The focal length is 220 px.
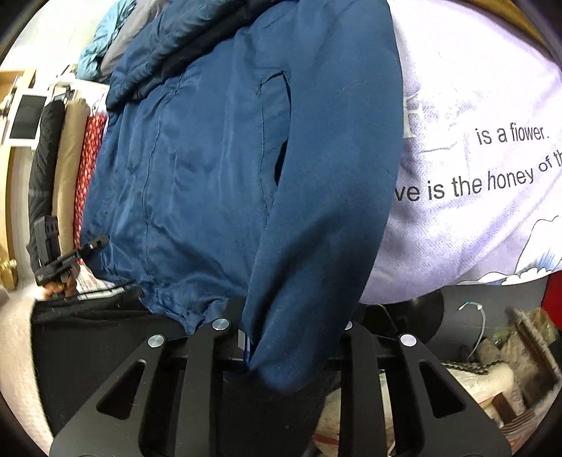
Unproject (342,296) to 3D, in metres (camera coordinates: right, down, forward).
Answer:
(0.023, 0.024, 0.073)

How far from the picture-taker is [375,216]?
0.07 m

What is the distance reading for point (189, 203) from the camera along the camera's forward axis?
18.6 centimetres

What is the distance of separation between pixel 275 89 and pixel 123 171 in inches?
11.24

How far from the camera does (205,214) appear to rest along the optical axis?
17.7cm

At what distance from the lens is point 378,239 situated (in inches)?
2.78

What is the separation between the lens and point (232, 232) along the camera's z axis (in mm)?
163

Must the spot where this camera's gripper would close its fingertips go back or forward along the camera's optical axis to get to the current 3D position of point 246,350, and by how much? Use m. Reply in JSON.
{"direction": "back", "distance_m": 0.059}

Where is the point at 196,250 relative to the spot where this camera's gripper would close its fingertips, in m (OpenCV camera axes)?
(-0.076, -0.018, 0.058)

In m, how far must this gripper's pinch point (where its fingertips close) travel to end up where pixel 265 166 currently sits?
0.08

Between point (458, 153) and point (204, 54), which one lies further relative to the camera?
point (204, 54)

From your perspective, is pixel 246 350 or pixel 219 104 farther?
pixel 219 104

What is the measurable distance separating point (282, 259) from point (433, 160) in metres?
0.10

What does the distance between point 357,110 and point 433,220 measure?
7.6 cm

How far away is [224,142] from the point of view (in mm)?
162

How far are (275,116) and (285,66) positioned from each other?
0.154ft

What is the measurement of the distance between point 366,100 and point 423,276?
10.6 centimetres

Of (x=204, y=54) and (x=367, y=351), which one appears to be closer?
(x=367, y=351)

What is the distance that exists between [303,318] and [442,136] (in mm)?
121

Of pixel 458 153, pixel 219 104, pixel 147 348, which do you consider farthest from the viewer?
pixel 219 104

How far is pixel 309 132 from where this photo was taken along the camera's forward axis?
0.278ft

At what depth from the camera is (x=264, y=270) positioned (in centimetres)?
8.1

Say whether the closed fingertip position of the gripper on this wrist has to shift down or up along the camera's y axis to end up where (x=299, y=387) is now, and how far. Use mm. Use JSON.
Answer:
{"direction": "down", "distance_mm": 25}

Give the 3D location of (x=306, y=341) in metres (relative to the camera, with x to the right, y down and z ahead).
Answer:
(0.010, 0.041, 0.072)

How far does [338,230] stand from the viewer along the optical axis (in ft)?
0.24

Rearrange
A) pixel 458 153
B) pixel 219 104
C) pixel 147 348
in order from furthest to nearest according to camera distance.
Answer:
pixel 219 104
pixel 458 153
pixel 147 348

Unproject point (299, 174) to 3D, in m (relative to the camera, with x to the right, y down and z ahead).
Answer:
(0.008, -0.022, 0.083)
